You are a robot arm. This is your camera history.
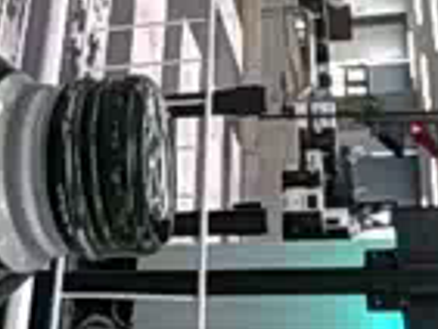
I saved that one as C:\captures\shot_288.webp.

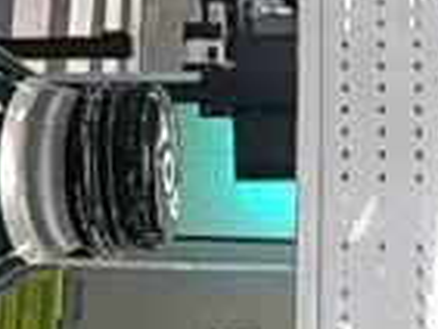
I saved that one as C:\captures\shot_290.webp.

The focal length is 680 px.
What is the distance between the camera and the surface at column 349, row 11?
Approx. 0.50 meters.
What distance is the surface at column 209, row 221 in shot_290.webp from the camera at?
Approx. 2.16 meters.
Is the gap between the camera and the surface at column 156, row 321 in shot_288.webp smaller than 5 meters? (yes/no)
Yes.
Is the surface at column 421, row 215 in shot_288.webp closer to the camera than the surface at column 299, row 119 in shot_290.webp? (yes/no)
No.
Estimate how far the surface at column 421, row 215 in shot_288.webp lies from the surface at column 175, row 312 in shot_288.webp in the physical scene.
Approx. 0.97 meters.
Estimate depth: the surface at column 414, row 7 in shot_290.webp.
Approx. 0.50 meters.
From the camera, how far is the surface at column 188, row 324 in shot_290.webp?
Approx. 2.10 meters.
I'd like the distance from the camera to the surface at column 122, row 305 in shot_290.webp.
Approx. 2.13 meters.
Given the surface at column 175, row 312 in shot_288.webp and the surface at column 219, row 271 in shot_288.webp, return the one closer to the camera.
The surface at column 219, row 271 in shot_288.webp.
